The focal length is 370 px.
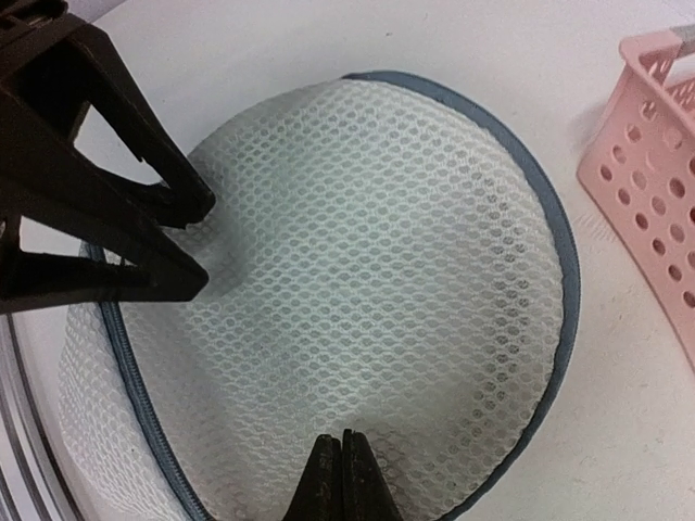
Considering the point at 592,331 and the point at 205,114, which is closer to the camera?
the point at 592,331

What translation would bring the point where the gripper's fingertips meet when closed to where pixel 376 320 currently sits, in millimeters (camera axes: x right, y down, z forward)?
(10, -33, 16)

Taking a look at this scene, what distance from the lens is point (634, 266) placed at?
15.1 centimetres

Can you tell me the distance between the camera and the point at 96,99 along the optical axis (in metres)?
0.093

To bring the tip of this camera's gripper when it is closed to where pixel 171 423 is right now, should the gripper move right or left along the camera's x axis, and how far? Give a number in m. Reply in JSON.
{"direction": "left", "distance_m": 0.054}

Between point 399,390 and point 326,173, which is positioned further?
point 326,173

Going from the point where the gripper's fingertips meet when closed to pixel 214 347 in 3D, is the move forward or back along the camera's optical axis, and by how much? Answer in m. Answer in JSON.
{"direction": "forward", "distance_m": 0.023}

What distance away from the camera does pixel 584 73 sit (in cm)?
20.5

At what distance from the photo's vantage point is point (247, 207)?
130 millimetres

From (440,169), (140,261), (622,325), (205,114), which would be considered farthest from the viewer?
(205,114)

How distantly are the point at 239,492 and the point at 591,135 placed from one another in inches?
9.86

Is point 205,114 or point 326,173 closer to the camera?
point 326,173

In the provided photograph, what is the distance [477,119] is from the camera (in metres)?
0.109

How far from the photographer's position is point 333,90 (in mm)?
123

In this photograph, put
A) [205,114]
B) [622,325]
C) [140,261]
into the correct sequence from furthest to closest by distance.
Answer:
[205,114] → [622,325] → [140,261]

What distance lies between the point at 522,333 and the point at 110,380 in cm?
12.7

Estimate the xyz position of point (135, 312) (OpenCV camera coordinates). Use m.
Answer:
(-0.072, 0.018, 0.118)

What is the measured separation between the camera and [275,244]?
0.125 meters

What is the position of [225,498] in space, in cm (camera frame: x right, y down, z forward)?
(-3.5, 7.2, 9.4)

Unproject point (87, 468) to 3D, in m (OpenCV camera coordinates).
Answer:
(-0.094, 0.077, 0.102)

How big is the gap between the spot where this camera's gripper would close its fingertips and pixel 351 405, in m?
0.013

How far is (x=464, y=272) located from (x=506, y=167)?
0.035 metres

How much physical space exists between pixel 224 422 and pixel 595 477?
15.5 centimetres

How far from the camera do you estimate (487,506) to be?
0.401 ft

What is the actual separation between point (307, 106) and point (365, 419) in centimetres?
10.6

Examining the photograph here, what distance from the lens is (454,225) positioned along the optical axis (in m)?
0.108

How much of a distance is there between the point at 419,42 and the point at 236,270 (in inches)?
8.15
